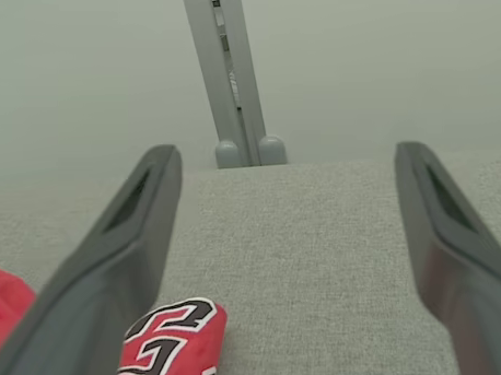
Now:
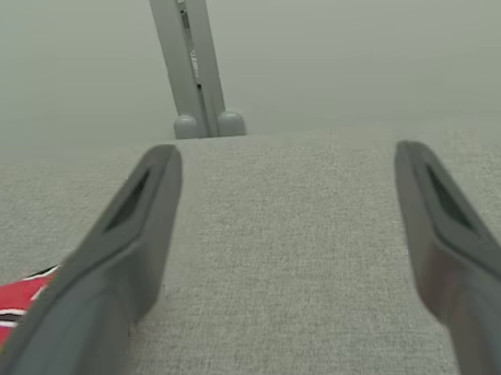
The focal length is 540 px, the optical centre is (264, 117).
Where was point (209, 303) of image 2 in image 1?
[269, 341]
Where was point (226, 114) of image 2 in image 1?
[267, 139]
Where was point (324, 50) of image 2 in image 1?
[365, 73]
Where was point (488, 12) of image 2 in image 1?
out of view
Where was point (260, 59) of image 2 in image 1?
[301, 83]
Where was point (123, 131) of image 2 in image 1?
hidden
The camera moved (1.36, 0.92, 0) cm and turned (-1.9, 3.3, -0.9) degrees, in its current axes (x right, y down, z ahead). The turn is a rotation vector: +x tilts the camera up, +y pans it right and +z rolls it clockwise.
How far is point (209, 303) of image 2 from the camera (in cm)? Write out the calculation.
In image 1: (269, 341)
Lens distortion: small
Corrected for the turn = (269, 341) rotated by (1.9, -3.3, 0.9) degrees = (235, 320)
Parallax in x = 235 - 209 = 26 px
Pixels from centre = 235 - 264 = -29 px
Depth = (focal length * move right - pixels from centre * move ahead) / parallax = (540 * 1.36 - (-29) * 0) / 26 = (734.4 - 0) / 26 = 734.4 / 26 = 28.2 cm
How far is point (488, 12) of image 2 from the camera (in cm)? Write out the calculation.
In image 1: out of view, so can't triangulate
Depth by eye: about 71.8 cm
